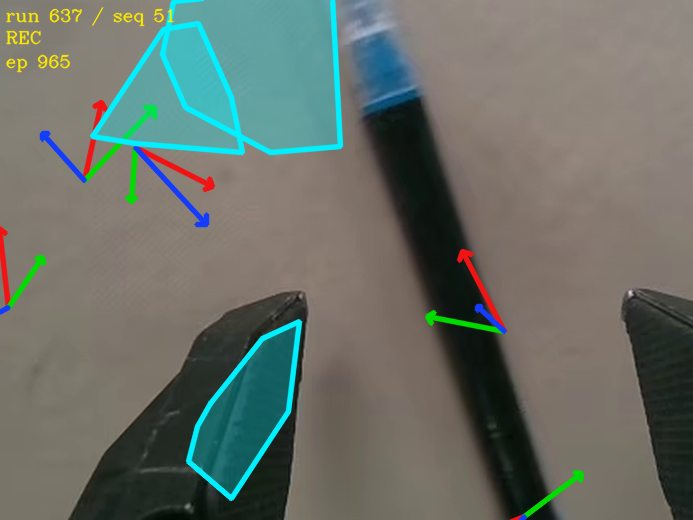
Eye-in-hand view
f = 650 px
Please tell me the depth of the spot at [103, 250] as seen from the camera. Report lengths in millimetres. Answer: 113
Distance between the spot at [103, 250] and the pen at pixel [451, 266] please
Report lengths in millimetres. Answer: 59
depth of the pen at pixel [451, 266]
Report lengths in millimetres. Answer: 116
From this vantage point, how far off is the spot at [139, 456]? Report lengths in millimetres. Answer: 65
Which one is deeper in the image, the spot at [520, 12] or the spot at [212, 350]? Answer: spot at [520, 12]
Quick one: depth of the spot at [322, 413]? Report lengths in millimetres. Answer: 115
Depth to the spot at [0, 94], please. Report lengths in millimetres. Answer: 111
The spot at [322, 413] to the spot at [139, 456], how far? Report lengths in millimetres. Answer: 53
